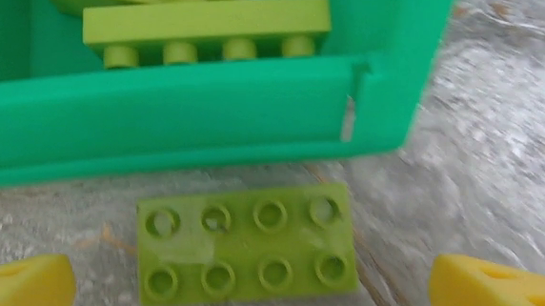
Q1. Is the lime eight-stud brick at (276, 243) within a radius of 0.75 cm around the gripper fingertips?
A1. no

